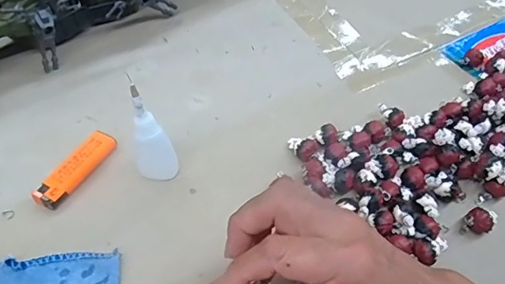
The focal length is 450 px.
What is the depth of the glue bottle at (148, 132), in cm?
36.3
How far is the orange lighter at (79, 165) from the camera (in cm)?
38.9
